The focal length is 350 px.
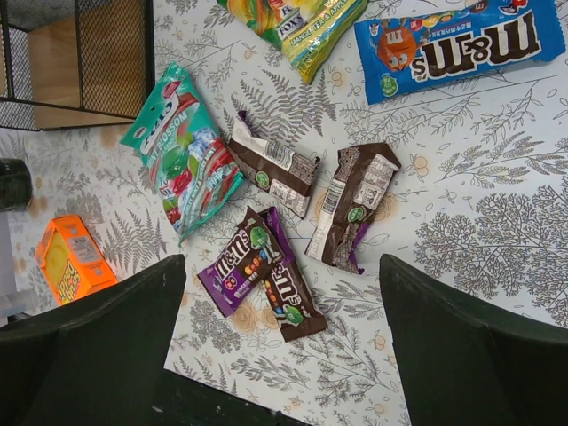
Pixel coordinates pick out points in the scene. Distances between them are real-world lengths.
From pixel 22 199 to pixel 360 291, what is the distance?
2.116 feet

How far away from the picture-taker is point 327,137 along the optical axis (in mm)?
327

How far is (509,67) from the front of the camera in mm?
248

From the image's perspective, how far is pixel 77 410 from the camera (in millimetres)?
73

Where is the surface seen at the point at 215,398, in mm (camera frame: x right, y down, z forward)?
(-90, 236, 452)

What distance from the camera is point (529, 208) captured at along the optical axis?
0.828ft

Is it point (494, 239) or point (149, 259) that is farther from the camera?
point (149, 259)

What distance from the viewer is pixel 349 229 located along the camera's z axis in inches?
12.08

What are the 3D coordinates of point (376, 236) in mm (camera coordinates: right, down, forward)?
(83, 18, 314)

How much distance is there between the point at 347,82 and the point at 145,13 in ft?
0.931

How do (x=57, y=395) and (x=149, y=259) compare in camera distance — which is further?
(x=149, y=259)

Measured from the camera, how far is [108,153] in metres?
0.508

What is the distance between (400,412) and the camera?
322 mm

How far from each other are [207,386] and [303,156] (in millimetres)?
329

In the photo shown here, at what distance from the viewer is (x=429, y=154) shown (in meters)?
0.284

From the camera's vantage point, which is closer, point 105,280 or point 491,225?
point 491,225

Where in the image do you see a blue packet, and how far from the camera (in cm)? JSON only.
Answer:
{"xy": [457, 40], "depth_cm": 23.8}

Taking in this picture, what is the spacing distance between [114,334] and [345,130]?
0.273m
